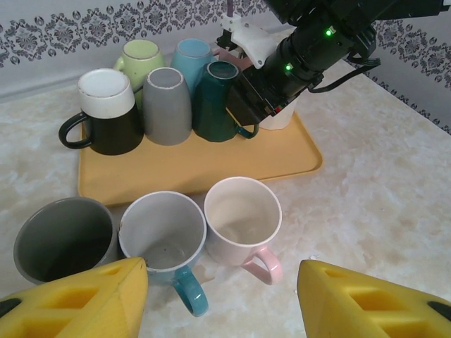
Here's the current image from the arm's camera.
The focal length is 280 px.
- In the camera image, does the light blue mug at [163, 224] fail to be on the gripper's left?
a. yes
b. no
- b
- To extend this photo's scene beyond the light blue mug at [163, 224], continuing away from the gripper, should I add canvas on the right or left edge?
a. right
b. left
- b
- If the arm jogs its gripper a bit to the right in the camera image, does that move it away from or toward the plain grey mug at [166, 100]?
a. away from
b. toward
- a
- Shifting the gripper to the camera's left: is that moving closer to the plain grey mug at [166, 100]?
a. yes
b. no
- a
